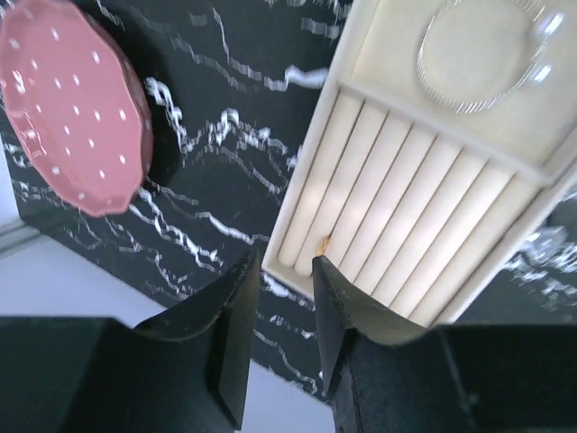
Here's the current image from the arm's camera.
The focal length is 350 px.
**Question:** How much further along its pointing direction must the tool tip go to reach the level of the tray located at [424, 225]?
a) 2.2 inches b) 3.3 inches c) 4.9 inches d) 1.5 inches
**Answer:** a) 2.2 inches

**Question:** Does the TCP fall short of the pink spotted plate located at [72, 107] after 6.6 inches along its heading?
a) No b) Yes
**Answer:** b) Yes

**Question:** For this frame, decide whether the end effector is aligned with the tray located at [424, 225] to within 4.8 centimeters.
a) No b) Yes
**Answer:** a) No

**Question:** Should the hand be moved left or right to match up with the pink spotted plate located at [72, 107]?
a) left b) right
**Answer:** a) left

